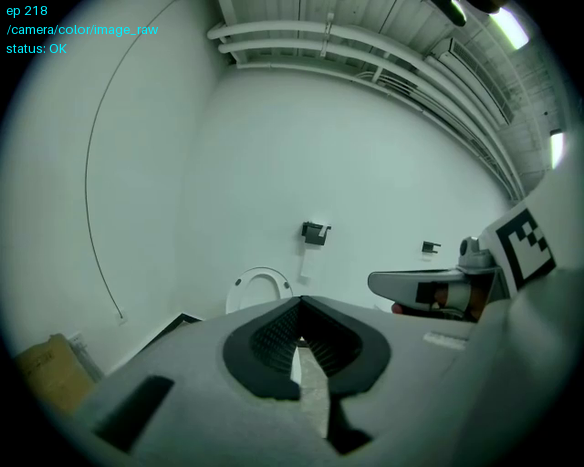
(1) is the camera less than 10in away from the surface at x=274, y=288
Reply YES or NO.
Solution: NO
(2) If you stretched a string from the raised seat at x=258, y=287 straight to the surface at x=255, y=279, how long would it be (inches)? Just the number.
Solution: 1.9
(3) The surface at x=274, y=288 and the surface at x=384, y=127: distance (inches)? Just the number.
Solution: 60.8
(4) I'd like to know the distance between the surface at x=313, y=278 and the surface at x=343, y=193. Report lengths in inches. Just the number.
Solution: 26.1
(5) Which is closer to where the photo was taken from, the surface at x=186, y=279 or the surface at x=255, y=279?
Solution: surface at x=255, y=279
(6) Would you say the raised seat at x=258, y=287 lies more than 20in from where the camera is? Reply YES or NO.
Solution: YES
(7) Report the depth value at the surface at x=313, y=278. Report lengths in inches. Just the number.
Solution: 38.9
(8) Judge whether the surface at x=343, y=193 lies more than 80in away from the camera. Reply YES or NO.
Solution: NO
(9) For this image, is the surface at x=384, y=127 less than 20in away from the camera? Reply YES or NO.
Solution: NO
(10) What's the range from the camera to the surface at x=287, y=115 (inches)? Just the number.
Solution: 35.1
